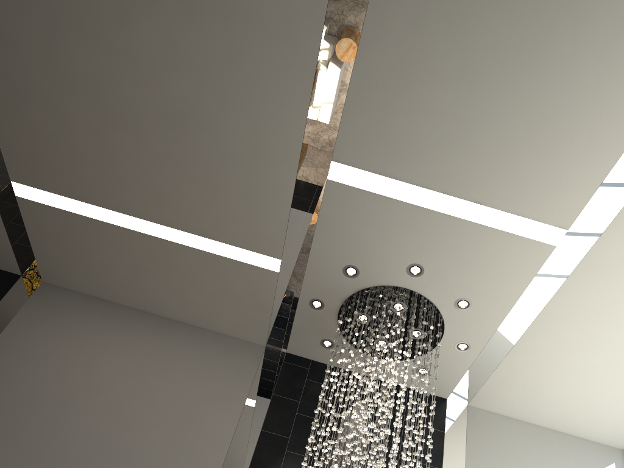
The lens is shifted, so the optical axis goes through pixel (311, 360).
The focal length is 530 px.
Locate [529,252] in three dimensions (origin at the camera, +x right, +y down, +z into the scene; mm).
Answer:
(2177, -1076, 5251)

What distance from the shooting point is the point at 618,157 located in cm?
437

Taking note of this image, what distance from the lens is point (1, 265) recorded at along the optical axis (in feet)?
23.6

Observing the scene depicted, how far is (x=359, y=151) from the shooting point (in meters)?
4.82

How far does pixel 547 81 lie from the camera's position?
160 inches

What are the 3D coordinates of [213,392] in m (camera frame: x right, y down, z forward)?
(-1.26, 0.41, 6.70)

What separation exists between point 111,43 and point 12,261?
3677mm

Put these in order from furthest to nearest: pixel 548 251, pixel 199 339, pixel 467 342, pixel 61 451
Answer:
pixel 199 339 → pixel 467 342 → pixel 61 451 → pixel 548 251

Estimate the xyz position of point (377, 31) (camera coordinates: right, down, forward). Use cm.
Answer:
(50, -253, 404)

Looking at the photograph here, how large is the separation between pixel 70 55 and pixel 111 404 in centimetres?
366

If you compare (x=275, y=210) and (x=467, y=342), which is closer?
(x=275, y=210)

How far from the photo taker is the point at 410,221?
17.3 ft

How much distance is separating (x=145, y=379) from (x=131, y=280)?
1.33 m

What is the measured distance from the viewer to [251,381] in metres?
6.91

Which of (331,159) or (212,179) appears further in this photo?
(212,179)

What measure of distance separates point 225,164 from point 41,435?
11.9ft

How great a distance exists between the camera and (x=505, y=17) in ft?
12.5

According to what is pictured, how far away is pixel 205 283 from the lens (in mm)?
6593

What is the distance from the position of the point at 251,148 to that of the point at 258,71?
71 centimetres

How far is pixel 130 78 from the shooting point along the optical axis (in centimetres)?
476

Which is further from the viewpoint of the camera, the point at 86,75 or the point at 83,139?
the point at 83,139

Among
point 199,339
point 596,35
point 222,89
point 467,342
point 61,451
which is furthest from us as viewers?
point 199,339

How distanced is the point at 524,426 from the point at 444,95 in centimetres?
468
